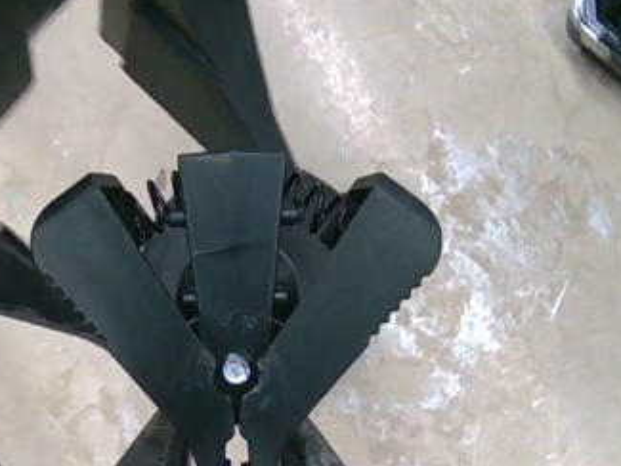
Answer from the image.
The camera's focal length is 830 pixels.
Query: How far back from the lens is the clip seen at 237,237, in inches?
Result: approx. 4.4 inches
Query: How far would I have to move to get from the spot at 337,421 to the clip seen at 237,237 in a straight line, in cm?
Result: approx. 28.7 centimeters
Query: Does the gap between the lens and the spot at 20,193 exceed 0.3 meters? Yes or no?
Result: yes
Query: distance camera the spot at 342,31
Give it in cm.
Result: approx. 41.3 centimeters
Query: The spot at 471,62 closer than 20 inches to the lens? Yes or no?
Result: yes
